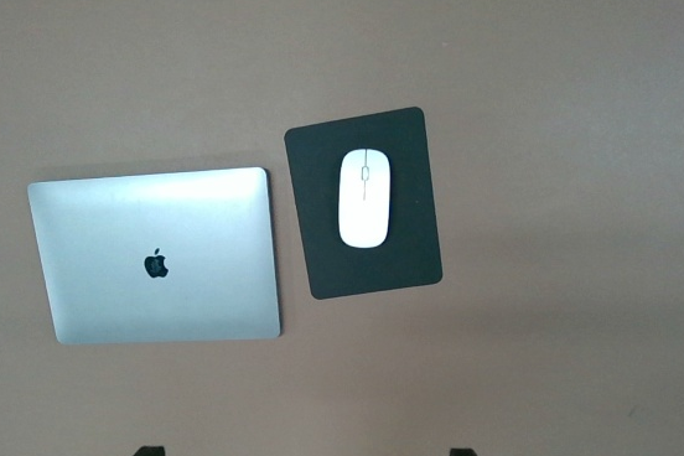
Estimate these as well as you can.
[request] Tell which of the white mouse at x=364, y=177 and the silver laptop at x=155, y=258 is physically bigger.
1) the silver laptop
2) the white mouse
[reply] 1
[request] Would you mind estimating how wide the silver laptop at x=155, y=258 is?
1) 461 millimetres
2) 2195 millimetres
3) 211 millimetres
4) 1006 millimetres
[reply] 3
